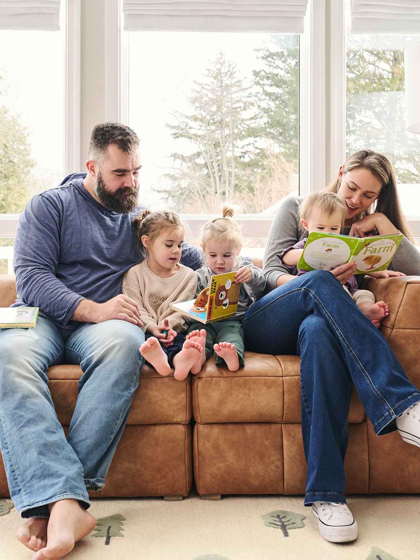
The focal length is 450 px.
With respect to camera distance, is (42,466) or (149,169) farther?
(149,169)

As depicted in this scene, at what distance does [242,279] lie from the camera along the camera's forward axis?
1639mm

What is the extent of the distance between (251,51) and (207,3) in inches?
14.5

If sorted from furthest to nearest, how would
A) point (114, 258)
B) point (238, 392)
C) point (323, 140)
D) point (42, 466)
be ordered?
1. point (323, 140)
2. point (114, 258)
3. point (238, 392)
4. point (42, 466)

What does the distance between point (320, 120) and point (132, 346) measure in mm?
2024

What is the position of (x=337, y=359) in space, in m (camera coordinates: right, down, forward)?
(0.38, 0.24, 1.36)

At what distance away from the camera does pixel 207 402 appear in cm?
140

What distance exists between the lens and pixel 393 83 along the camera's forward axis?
2789 millimetres

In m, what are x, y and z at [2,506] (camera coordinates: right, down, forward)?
(-0.63, 0.68, 1.37)

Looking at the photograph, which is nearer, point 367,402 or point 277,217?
point 367,402

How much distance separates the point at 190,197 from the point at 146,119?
0.55 metres

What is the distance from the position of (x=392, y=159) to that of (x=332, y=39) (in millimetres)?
811

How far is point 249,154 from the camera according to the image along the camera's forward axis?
2.79m

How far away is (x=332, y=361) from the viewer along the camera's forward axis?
1343 millimetres

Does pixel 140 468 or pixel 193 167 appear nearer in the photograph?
pixel 140 468

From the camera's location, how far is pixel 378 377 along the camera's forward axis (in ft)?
4.18

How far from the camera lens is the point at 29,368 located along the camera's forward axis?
130 centimetres

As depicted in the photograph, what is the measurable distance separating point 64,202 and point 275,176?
4.80 feet

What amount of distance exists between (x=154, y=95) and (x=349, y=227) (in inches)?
60.1

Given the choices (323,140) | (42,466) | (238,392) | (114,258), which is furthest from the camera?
(323,140)

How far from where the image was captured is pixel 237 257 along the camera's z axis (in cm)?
196

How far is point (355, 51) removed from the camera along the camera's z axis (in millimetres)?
2791

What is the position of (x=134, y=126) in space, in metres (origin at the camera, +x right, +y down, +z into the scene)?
(-0.46, -0.95, 2.78)
